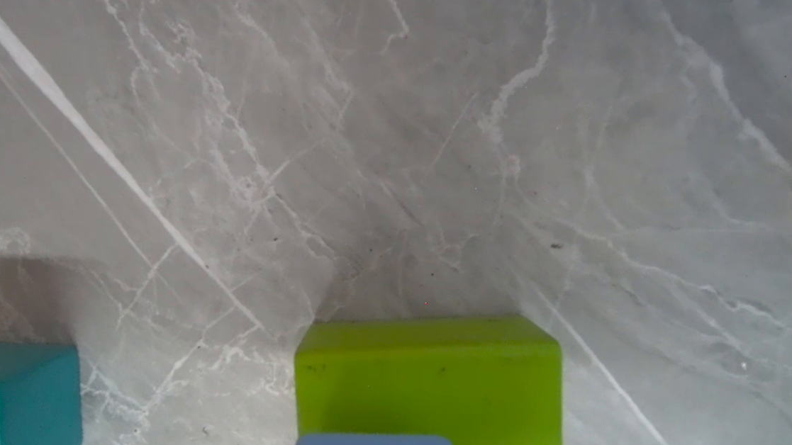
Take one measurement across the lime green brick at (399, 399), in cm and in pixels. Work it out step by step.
Actual size ≈ 6.0 cm
Edges: (296, 402), (561, 395)
Size in the image = √((561 − 296)² + (402 − 395)²) = 265 px
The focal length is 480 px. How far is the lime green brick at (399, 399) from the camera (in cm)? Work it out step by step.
Depth = focal length × actual size ÷ size in the image = 480 × 6.0 ÷ 265 = 10.9 cm
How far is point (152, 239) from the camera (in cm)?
13.5
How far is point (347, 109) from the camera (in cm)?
13.1
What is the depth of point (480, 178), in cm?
13.3
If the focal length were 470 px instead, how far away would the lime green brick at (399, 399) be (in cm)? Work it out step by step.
Depth = focal length × actual size ÷ size in the image = 470 × 6.0 ÷ 265 = 10.6 cm
